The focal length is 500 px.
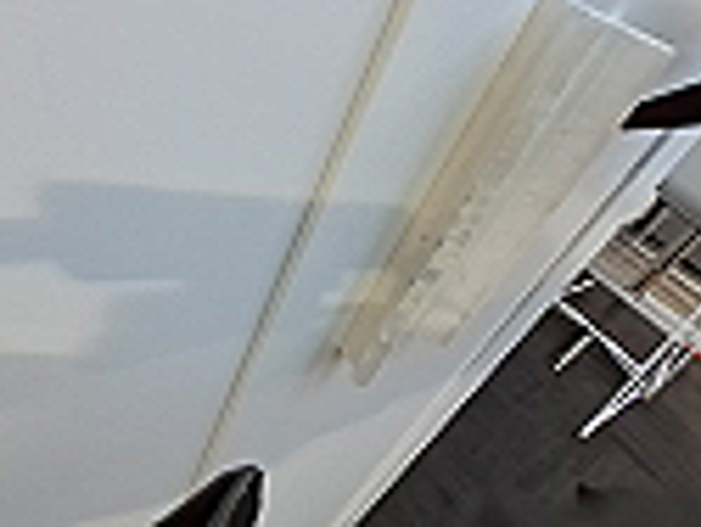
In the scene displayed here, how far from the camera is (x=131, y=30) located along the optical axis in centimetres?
11.4

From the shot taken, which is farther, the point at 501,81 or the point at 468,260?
the point at 468,260

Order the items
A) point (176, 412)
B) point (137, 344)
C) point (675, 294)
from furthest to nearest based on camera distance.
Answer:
1. point (675, 294)
2. point (176, 412)
3. point (137, 344)

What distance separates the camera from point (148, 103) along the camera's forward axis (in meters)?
0.13

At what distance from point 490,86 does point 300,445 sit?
1.059 feet

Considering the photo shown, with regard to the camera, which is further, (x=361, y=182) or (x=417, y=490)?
(x=417, y=490)

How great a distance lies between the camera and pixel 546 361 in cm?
198.1

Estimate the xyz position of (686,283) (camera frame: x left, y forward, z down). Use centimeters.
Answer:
(-128.1, 199.9, 7.7)

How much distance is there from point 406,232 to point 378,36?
11.3cm

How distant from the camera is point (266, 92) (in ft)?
0.50

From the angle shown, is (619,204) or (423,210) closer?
(423,210)

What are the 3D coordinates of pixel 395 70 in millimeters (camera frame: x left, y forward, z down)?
(-15, 180, -68)

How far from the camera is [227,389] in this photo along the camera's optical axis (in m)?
0.27

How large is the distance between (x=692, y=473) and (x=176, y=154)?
7.118ft

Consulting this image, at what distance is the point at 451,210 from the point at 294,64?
0.11 m

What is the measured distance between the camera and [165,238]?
16.5 cm

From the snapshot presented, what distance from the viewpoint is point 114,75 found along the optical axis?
4.65 inches

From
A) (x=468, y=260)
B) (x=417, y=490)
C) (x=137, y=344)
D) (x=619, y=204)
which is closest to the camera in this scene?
(x=137, y=344)

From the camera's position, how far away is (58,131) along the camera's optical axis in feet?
0.39

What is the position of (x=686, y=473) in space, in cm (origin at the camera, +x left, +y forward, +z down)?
(-114.4, 176.4, 71.8)

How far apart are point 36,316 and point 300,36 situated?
11.7cm

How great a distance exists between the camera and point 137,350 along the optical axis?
19.5cm

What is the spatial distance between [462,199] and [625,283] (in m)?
2.10
